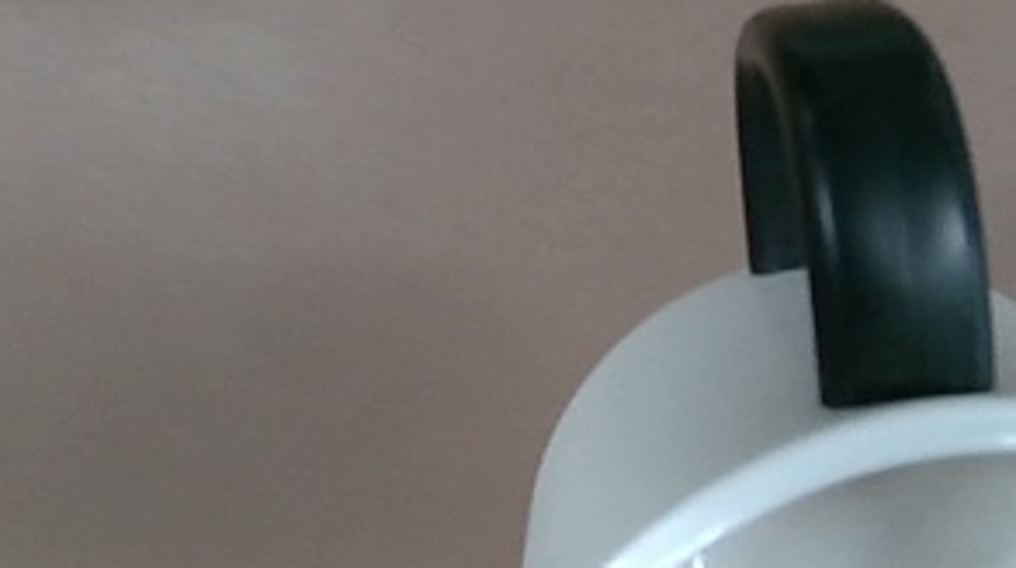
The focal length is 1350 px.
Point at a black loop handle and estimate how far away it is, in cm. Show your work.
Position in the image: (861, 185)
Opposite edges: (836, 2), (886, 404)
Apparent size = √((886 - 836)² + (404 - 2)²) = 405 px
Real size ≈ 4.0 cm
Depth = focal length · real size / apparent size = 1350 · 4.0 / 405 = 13.3 cm
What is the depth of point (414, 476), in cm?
45.6
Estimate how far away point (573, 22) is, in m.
0.45
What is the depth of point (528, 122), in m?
0.45
